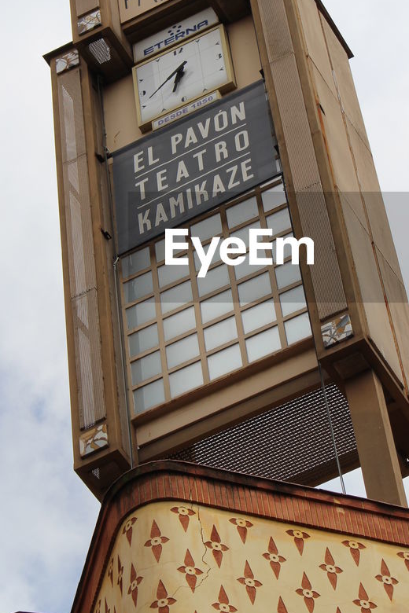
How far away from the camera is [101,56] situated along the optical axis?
74.9ft

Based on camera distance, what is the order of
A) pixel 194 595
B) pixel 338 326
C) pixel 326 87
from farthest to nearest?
pixel 326 87, pixel 338 326, pixel 194 595

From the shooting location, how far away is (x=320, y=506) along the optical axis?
12.2 metres

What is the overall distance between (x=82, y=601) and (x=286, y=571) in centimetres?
220

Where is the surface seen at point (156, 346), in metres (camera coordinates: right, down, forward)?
(-0.63, 0.52, 19.50)

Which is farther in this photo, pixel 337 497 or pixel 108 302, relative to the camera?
pixel 108 302

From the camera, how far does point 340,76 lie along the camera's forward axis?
901 inches

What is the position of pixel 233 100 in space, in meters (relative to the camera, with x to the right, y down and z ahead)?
(0.41, -2.85, 20.66)

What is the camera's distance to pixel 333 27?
24059 millimetres

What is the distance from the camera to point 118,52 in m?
22.7

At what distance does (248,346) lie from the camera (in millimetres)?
18684

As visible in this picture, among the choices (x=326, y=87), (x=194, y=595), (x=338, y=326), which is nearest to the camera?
(x=194, y=595)

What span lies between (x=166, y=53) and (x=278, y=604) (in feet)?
41.3

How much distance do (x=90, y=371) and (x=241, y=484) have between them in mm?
7635

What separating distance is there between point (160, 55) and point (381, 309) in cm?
587

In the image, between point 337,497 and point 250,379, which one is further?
point 250,379

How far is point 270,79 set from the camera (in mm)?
20334

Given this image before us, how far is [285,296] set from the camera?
18762 millimetres

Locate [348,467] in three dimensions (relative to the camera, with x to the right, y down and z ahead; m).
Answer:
(1.89, 2.11, 19.70)

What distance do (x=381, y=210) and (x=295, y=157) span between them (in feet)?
9.34

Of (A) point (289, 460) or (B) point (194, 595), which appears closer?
(B) point (194, 595)

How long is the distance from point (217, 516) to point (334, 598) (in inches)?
43.3

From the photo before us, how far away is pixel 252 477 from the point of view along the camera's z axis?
1213 cm
